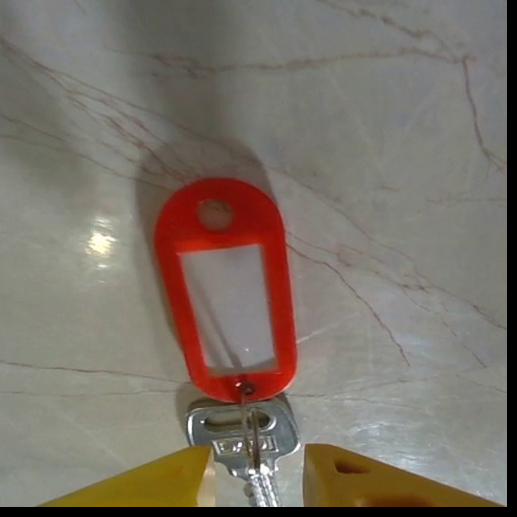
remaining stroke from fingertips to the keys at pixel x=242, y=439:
1.5 cm
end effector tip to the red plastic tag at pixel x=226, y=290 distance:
3.6 cm
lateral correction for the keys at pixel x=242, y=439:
left: 0.3 cm
